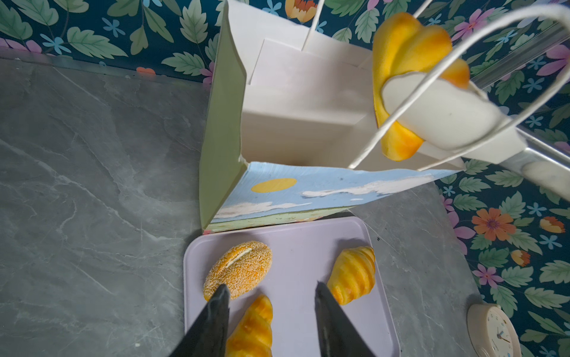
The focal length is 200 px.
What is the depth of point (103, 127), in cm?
32.1
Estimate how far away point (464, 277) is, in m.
0.550
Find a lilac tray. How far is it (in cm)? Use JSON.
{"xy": [307, 244], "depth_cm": 39.3}
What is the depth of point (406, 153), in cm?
15.7
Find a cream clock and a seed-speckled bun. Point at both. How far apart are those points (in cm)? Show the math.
Cream clock: pixel (493, 336), depth ≈ 47.0 cm
Seed-speckled bun: pixel (240, 269), depth ≈ 28.1 cm
Difference in the image plane ≈ 61.2 cm
Depth difference = 47.0 - 28.1 = 18.9 cm
Distance = sqrt(difference in the image plane^2 + depth difference^2) = sqrt(61.2^2 + 18.9^2) = 64.1 cm
